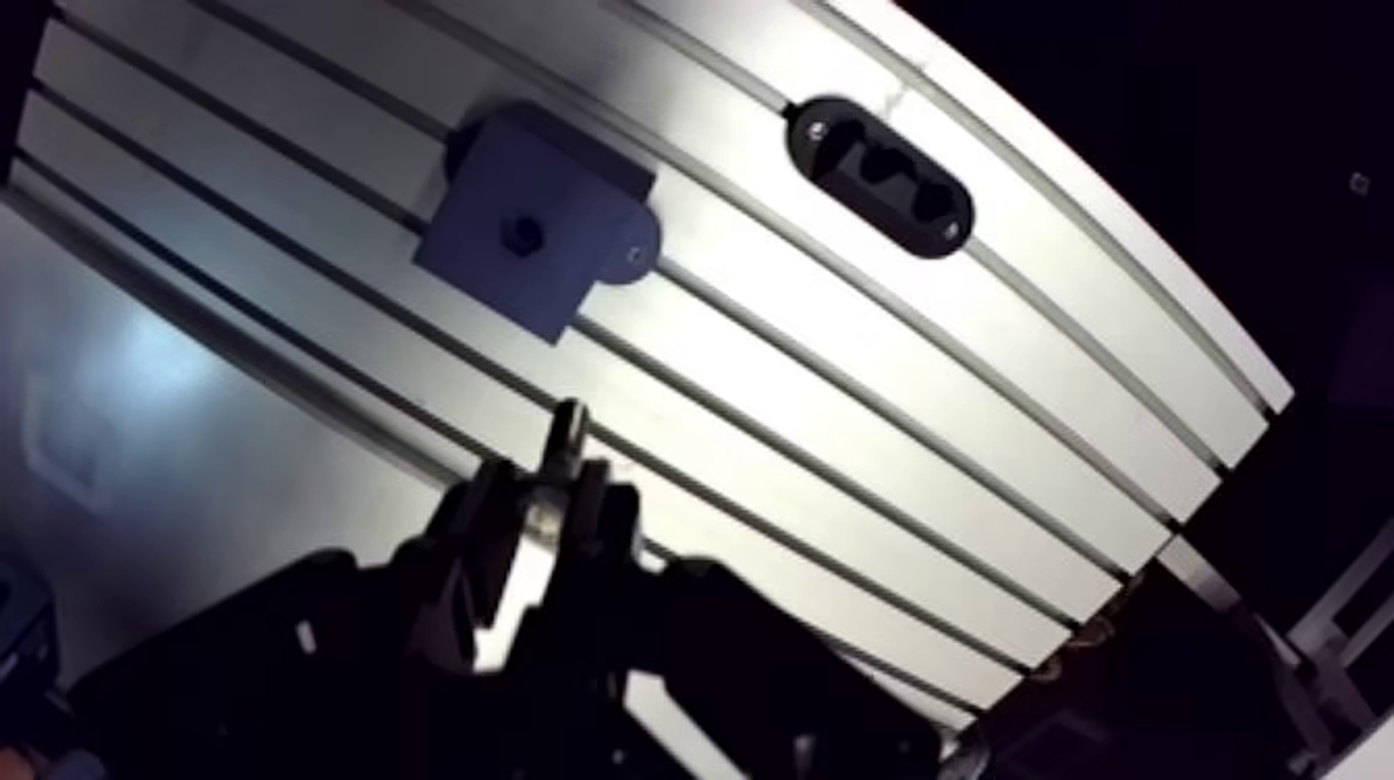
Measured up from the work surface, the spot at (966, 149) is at 0.000 meters.
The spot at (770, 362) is 0.000 meters above the work surface.
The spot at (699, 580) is 0.284 meters above the work surface.
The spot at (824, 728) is 0.318 meters above the work surface.
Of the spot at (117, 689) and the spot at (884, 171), the spot at (884, 171) is lower.
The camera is 0.387 meters above the work surface.
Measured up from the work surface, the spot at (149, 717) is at 0.326 meters.
